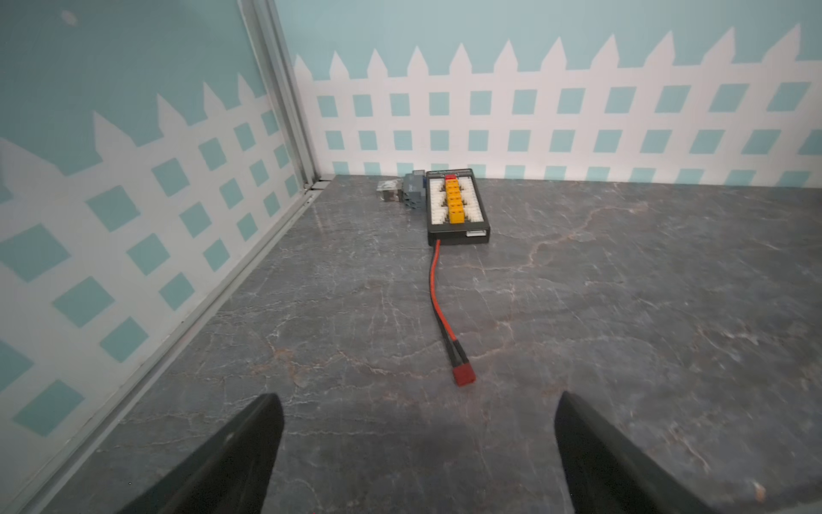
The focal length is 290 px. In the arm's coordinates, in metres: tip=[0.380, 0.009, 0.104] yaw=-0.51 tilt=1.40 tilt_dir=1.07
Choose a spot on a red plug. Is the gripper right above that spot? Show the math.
Red plug: at (465, 378)
Spot straight below the gripper: (425, 506)
Offset right in the image ≈ 0.030 m
Offset up in the image ≈ 0.064 m
Image right, in the arm's axes = (cos(yaw), sin(yaw)) = (cos(-0.51), sin(-0.51)) = (0.873, -0.488)
Image up, in the arm's axes = (-sin(yaw), cos(yaw)) = (0.488, 0.873)
Move = offset right × image right + offset up × image up = 0.030 × (0.873, -0.488) + 0.064 × (0.488, 0.873) = (0.057, 0.041) m
Target = tip + move = (0.380, 0.009) + (0.057, 0.041) = (0.437, 0.050) m
Distance to move = √(0.057² + 0.041²) = 0.070 m
Lined up (within 0.02 m)? 0.070 ≥ 0.02, so no
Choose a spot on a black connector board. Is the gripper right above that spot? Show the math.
Black connector board: at (459, 208)
Spot straight below the gripper: (425, 506)
Offset right in the image ≈ 0.046 m
Offset up in the image ≈ 0.238 m
Image right, in the arm's axes = (cos(yaw), sin(yaw)) = (cos(-0.51), sin(-0.51)) = (0.873, -0.488)
Image up, in the arm's axes = (-sin(yaw), cos(yaw)) = (0.488, 0.873)
Move = offset right × image right + offset up × image up = 0.046 × (0.873, -0.488) + 0.238 × (0.488, 0.873) = (0.156, 0.185) m
Target = tip + move = (0.380, 0.009) + (0.156, 0.185) = (0.536, 0.194) m
Distance to move = √(0.156² + 0.185²) = 0.242 m
Lined up (within 0.02 m)? 0.242 ≥ 0.02, so no
